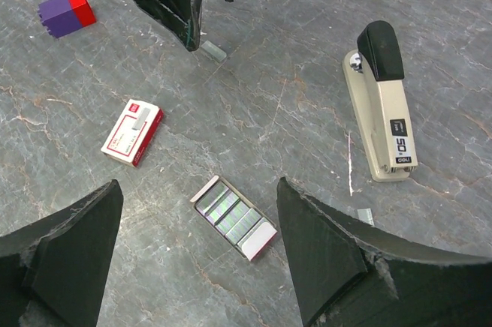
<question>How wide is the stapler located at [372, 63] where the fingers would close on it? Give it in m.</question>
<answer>Around 0.051 m.</answer>
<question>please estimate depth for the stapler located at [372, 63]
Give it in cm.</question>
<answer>Around 30.3 cm.</answer>
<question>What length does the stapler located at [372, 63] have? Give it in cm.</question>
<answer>Around 15.0 cm.</answer>
